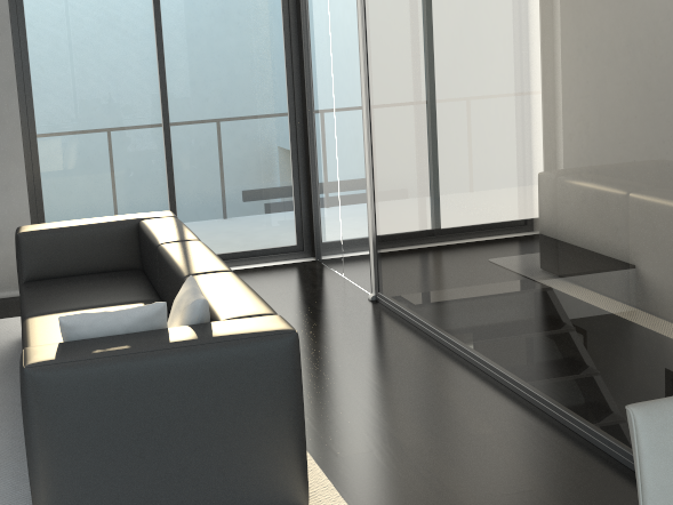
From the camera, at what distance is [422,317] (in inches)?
220

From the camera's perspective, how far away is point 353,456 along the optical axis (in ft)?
13.2

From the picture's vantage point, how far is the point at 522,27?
415cm

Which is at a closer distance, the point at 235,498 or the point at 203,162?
the point at 235,498

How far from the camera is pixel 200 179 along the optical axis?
23.6 ft

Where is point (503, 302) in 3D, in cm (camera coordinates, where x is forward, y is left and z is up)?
(464, -74, -22)

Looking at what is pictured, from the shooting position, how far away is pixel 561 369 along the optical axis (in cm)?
422

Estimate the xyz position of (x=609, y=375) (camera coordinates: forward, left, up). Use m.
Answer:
(3.88, -1.00, -0.45)

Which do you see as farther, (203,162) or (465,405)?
(203,162)

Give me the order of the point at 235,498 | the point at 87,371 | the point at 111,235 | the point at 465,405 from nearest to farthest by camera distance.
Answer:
1. the point at 87,371
2. the point at 235,498
3. the point at 465,405
4. the point at 111,235

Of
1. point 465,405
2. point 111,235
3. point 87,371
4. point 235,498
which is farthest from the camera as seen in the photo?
point 111,235

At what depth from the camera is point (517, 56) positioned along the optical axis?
13.9 feet

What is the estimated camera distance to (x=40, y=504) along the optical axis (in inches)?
127

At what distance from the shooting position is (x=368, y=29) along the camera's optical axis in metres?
5.83

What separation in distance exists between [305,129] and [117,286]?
2477mm

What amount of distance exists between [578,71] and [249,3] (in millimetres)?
3748

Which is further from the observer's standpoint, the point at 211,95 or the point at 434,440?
the point at 211,95

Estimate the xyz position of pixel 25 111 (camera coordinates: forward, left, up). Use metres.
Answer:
(6.69, 2.11, 0.96)

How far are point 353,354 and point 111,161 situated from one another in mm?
2634

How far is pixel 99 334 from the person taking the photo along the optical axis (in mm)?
3418

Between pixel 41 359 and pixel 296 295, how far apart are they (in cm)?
335

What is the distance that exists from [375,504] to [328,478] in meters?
0.28

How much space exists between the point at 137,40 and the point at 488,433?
3.96 m
